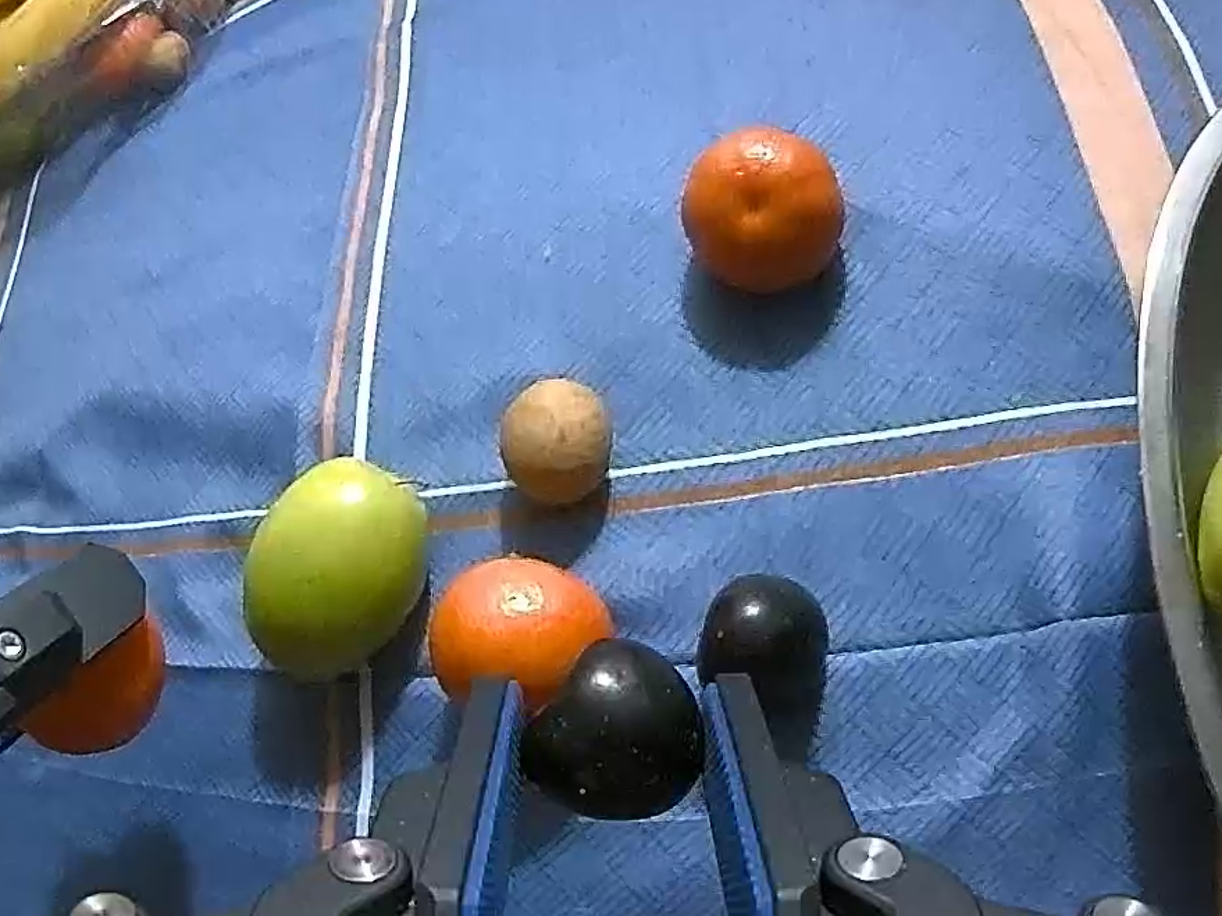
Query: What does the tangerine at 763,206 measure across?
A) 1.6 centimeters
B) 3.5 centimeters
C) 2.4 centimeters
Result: B) 3.5 centimeters
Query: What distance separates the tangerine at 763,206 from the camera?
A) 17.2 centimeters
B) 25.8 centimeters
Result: A) 17.2 centimeters
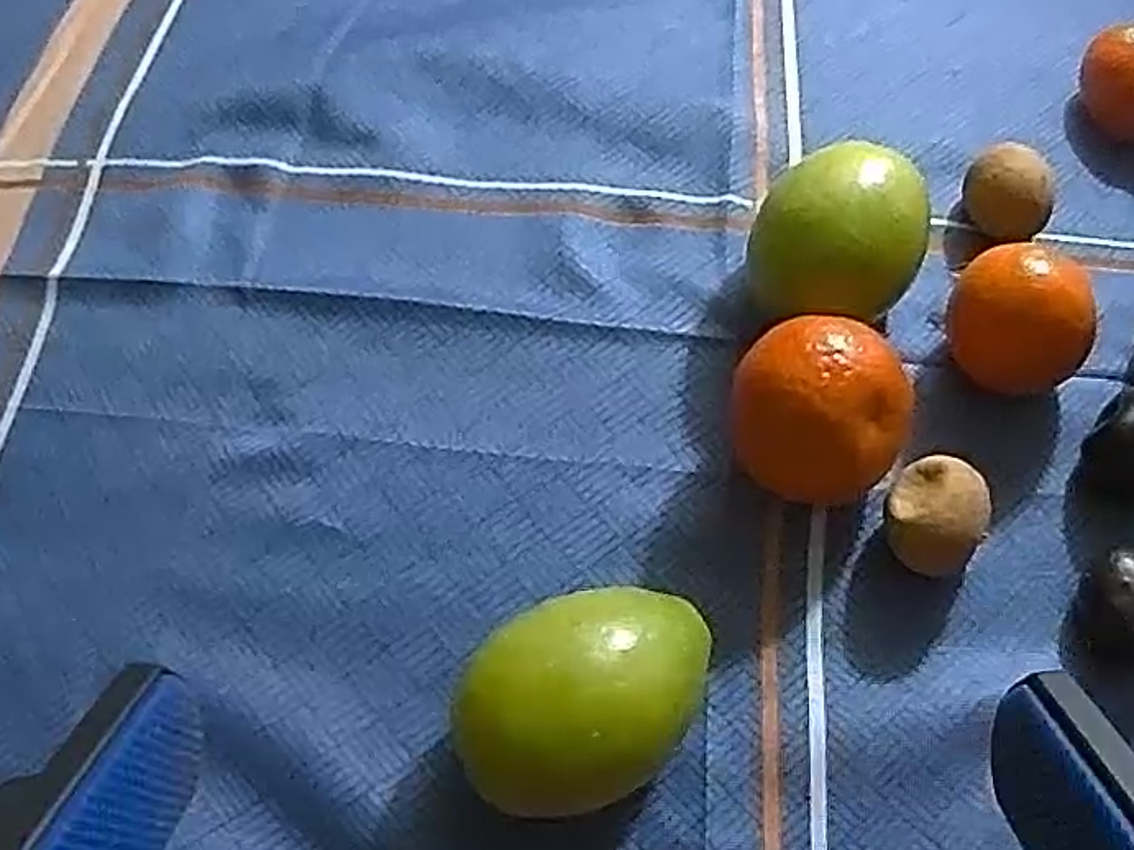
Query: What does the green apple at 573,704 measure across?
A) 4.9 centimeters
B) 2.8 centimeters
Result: A) 4.9 centimeters
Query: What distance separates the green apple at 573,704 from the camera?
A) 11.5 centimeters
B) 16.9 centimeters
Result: B) 16.9 centimeters
